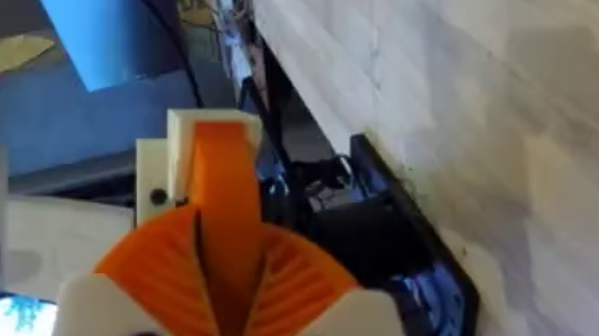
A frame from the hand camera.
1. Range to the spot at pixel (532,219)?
12.4 inches.
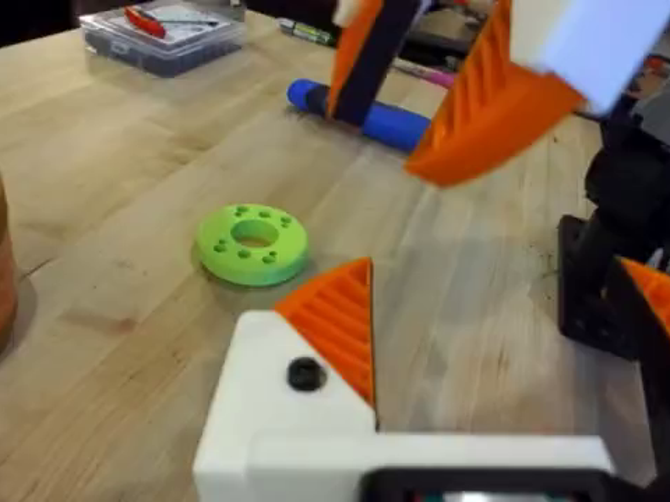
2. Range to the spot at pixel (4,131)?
20.1 inches.
